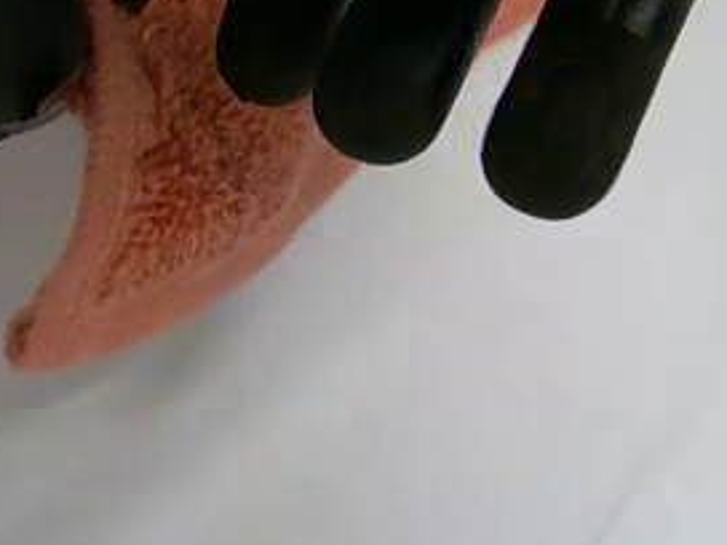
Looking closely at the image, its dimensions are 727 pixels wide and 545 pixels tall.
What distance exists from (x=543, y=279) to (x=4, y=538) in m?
0.168

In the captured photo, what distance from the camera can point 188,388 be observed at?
216mm

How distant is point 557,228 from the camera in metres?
0.309

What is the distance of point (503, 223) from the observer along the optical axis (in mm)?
294

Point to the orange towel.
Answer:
(169, 183)

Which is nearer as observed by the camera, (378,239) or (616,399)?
(378,239)

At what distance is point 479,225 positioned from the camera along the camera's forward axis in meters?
0.287

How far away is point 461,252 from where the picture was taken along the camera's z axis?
280mm

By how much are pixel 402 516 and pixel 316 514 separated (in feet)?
0.082

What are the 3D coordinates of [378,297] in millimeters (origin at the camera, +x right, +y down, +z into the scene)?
(3, 6, 257)

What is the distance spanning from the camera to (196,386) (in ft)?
0.713

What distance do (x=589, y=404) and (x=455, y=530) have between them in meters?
0.063

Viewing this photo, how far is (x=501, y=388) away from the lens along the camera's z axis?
0.918 feet

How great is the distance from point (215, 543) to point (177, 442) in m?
0.022

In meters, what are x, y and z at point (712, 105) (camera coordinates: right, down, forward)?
(0.121, -0.059, 0.382)

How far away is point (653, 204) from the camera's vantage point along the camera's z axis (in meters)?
0.343
